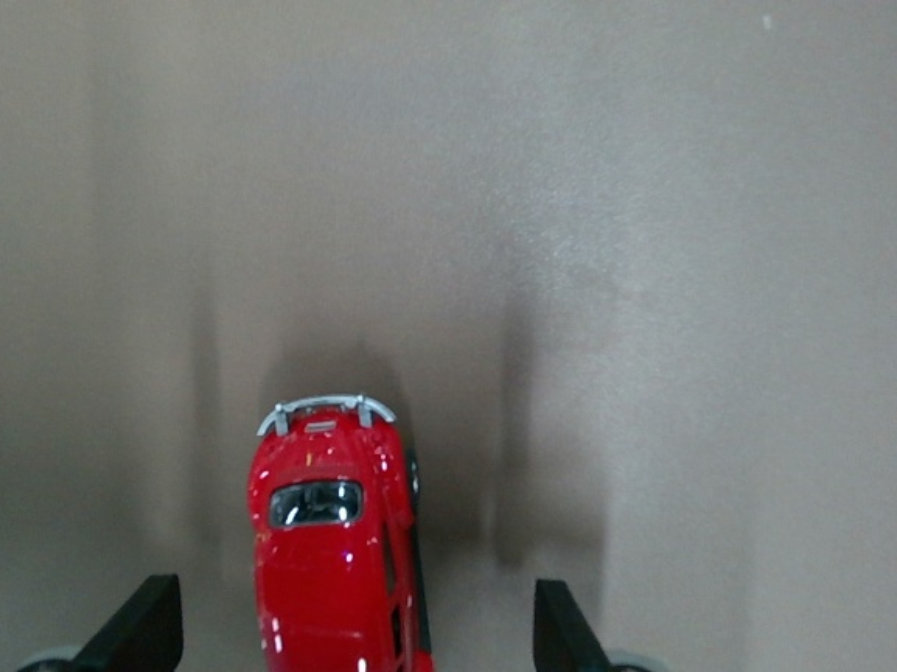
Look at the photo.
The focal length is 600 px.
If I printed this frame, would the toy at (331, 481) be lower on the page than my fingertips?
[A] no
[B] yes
A
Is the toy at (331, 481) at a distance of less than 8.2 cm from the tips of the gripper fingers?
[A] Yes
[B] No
A
